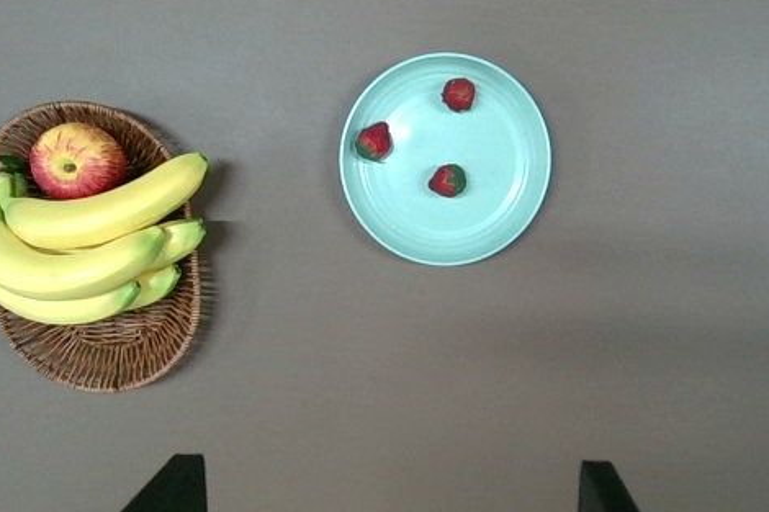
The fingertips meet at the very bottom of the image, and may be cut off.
Based on the wrist camera, what up or down move of the end effector aligns it with the strawberry at pixel (x=449, y=180), in centimetres?
A correction of 9.6 centimetres up.
How much more must the gripper move forward for its fingers to be level with the strawberry at pixel (x=449, y=180), in centimetres?
The strawberry at pixel (x=449, y=180) is 43.7 centimetres ahead.
Do we move right or left to line up with the strawberry at pixel (x=449, y=180)?
For the strawberry at pixel (x=449, y=180), it's right.
